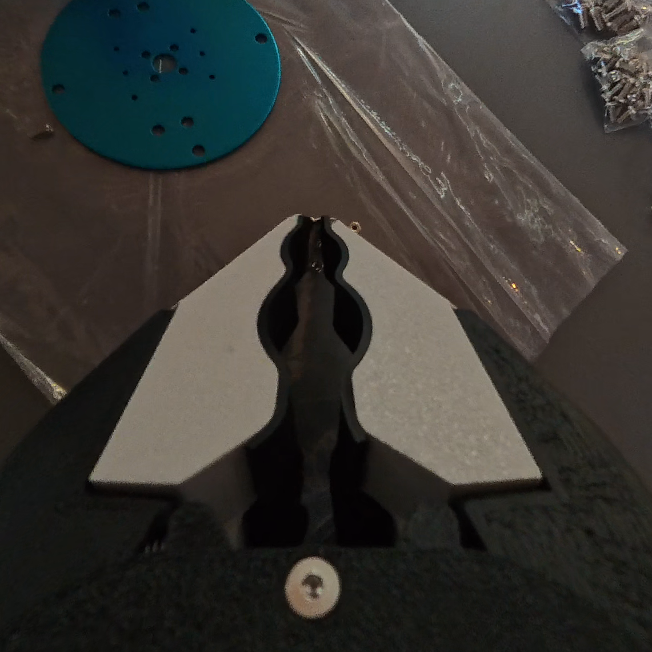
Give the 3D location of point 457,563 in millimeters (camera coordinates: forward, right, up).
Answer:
(55, 15, -26)

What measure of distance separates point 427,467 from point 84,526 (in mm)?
46

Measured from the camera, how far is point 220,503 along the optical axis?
0.07 metres

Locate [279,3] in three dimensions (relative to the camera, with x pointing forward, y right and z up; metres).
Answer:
(0.160, -0.017, 0.122)

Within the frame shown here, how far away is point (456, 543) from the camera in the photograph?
0.06m

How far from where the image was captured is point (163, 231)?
0.471 feet

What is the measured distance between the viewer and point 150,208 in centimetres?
14.4

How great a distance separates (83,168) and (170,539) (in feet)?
0.41

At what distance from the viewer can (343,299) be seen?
104mm

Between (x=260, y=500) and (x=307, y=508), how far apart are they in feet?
0.04

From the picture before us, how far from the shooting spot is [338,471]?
0.14m

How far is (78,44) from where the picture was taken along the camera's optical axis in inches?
5.73

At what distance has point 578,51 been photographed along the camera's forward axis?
0.18 meters

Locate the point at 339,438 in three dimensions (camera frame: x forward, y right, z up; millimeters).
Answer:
(142, 4, -32)

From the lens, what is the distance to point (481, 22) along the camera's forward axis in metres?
0.17
